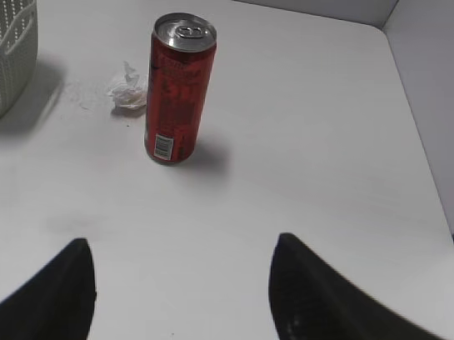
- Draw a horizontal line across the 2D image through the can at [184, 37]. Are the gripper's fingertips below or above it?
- Below.
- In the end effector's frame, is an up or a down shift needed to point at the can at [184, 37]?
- Up.
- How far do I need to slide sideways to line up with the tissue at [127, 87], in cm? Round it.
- 6 centimetres left.
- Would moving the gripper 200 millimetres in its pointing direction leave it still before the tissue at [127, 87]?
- Yes.
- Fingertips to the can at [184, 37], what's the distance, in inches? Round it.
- Approximately 10 inches.
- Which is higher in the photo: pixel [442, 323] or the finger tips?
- The finger tips.
